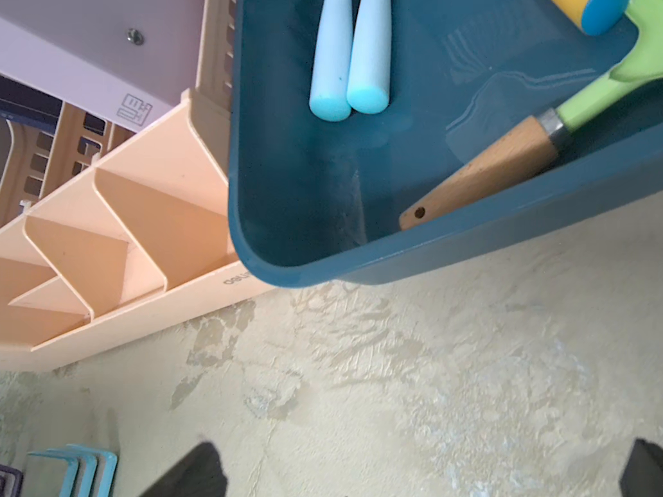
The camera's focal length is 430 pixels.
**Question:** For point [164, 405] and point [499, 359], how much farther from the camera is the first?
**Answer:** 6.2 in

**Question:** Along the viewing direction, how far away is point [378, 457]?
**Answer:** 8.5 in

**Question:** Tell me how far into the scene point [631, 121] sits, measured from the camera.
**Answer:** 6.5 in

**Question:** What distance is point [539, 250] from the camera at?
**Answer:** 7.3 in

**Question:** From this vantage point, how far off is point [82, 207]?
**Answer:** 12.5 in

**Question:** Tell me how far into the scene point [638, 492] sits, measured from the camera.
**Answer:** 3.3 in

